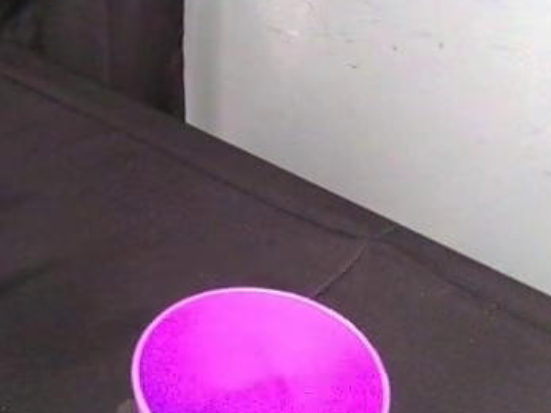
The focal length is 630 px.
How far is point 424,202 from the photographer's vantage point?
0.77m

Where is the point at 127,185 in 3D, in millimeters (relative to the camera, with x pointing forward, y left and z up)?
(488, 117, 17)

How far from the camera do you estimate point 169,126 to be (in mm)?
580

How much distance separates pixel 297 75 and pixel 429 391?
556mm

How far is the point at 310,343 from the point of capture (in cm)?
17.0

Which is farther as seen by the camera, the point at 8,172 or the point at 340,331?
the point at 8,172

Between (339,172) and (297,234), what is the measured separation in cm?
39.7

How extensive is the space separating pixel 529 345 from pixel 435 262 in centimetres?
8.2

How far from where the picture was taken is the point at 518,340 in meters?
0.38

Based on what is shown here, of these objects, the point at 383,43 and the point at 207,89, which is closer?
the point at 383,43

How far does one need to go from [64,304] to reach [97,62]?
54.9cm

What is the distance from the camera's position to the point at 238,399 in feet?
0.58

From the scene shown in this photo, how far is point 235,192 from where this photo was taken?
0.49 meters

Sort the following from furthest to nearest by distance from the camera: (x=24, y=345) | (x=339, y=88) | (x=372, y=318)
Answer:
(x=339, y=88) → (x=372, y=318) → (x=24, y=345)

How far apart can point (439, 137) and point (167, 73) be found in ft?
1.11

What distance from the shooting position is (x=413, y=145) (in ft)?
2.46

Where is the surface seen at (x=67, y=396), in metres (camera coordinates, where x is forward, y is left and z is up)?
(0.312, 0.108, -0.099)

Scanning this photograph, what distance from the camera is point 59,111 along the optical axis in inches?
23.18

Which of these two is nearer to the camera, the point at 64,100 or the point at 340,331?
the point at 340,331

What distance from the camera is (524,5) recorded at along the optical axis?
616mm

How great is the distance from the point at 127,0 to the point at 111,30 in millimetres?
51

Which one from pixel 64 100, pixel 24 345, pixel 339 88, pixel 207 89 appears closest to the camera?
pixel 24 345

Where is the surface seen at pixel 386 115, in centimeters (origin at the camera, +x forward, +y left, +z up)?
(75.8, -12.9, 10.7)
